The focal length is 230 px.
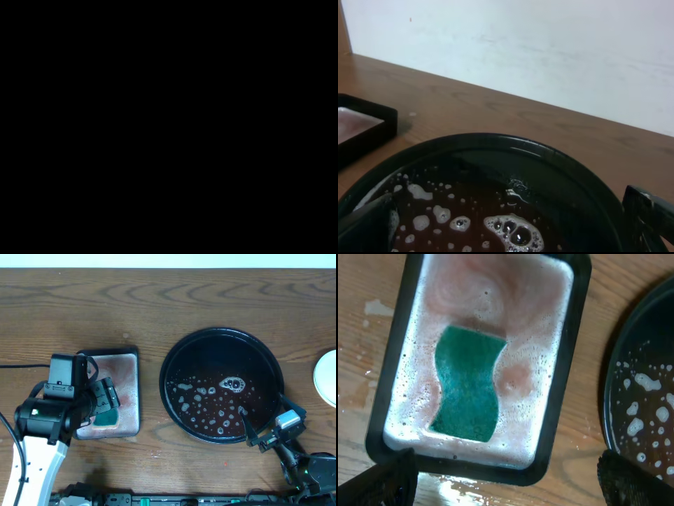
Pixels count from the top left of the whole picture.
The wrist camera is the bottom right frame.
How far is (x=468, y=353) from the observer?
0.849ft

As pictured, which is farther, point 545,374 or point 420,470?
point 545,374

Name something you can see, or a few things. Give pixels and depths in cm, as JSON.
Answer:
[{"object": "green sponge", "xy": [469, 383], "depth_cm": 26.1}]

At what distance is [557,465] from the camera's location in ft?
0.968

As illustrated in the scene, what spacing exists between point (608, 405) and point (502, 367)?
146 mm

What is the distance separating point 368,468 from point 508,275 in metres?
0.270

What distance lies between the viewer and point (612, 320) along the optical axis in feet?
0.980

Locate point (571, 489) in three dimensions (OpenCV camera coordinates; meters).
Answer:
(0.087, 0.146, 0.301)

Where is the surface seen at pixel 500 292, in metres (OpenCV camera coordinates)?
(-0.006, -0.101, 0.264)

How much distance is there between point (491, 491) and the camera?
27.9 centimetres

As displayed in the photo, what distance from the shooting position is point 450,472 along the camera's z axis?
25.0 centimetres

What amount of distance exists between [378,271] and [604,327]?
27.6cm

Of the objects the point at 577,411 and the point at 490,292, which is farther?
the point at 577,411

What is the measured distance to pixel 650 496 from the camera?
63mm

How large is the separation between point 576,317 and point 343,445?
11.88 inches

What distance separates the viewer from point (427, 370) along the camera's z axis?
25.2cm

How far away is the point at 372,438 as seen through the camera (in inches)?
9.07
